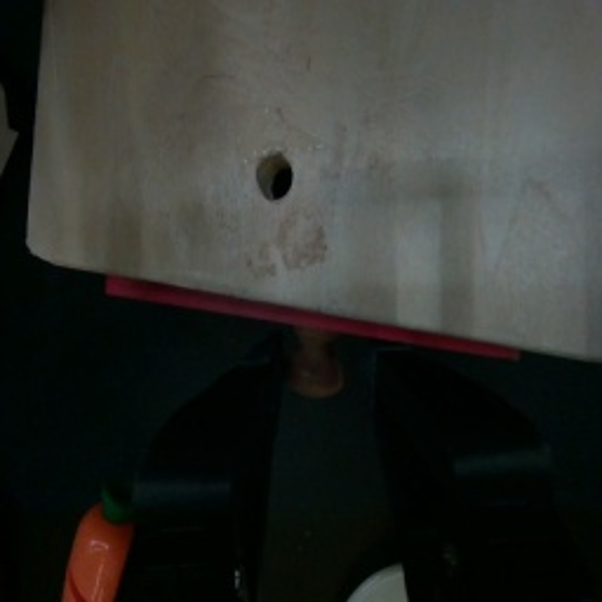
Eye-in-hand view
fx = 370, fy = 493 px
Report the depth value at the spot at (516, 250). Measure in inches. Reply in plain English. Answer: The spot at (516, 250) sits 3.1 inches from the camera.
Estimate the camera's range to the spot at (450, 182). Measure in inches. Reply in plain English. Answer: The photo places the spot at (450, 182) at a depth of 3.2 inches.
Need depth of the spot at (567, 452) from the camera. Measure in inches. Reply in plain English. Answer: The distance from the camera to the spot at (567, 452) is 6.9 inches.
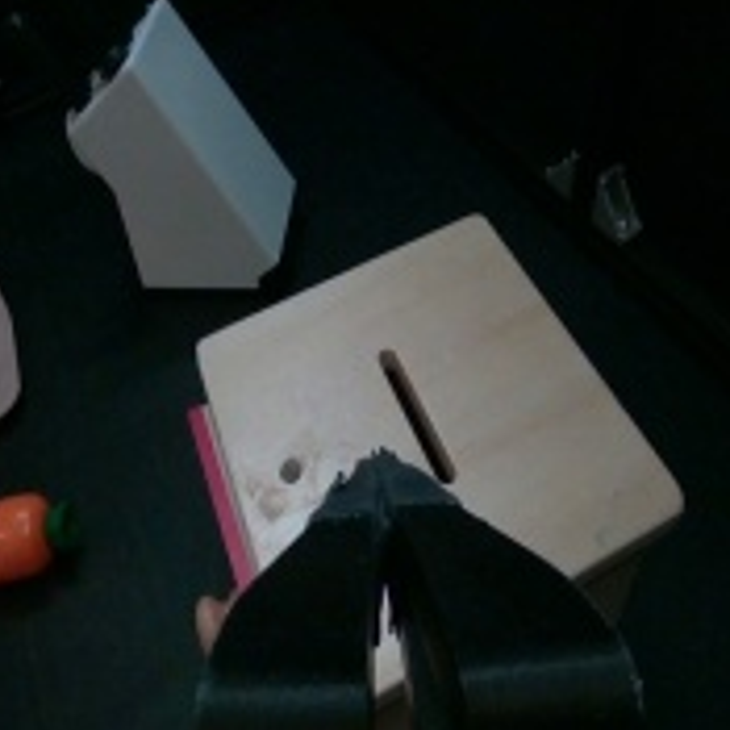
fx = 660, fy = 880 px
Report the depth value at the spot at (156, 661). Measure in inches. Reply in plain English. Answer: The spot at (156, 661) sits 13.0 inches from the camera.
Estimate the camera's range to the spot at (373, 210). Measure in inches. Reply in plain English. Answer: The photo places the spot at (373, 210) at a depth of 21.5 inches.
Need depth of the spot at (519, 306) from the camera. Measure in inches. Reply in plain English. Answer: The distance from the camera to the spot at (519, 306) is 11.1 inches.
